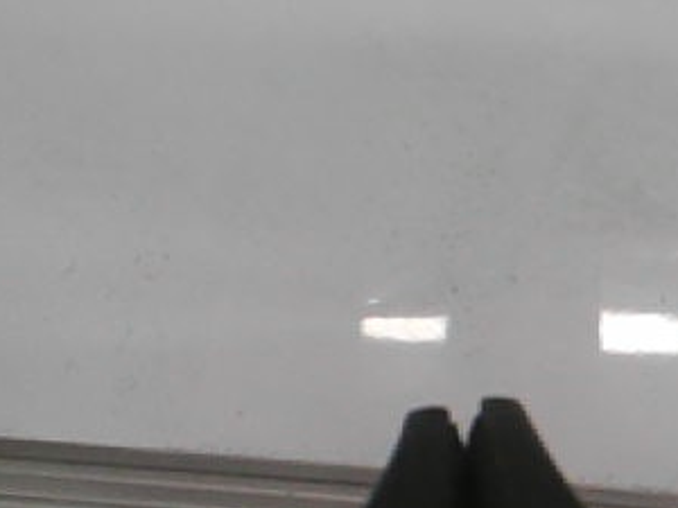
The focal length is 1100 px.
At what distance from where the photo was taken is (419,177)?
0.181 meters

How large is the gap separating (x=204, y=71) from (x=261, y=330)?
4.4cm

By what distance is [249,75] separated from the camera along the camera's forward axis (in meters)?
0.186

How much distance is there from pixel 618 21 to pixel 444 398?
0.068 m

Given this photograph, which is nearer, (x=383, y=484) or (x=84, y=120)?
(x=383, y=484)

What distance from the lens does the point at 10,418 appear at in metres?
0.188

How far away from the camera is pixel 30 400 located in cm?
18.9

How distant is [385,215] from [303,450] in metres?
0.040

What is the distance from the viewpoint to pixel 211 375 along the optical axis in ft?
0.606

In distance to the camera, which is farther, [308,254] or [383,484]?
[308,254]

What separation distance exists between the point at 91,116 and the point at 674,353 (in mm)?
104

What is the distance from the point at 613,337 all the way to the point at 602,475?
22 millimetres

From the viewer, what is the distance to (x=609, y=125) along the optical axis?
6.88 inches

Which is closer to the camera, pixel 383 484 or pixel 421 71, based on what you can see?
pixel 383 484

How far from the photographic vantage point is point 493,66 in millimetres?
178

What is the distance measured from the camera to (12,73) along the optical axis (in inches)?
7.59

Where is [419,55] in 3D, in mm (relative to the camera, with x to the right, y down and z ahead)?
(13, -33, 180)

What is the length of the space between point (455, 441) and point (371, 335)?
7.8 cm

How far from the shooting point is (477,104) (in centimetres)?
17.9

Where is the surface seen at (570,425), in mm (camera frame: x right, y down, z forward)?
(37, 27, 175)

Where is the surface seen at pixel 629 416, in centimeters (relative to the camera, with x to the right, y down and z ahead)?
(4.6, 2.6, 17.4)
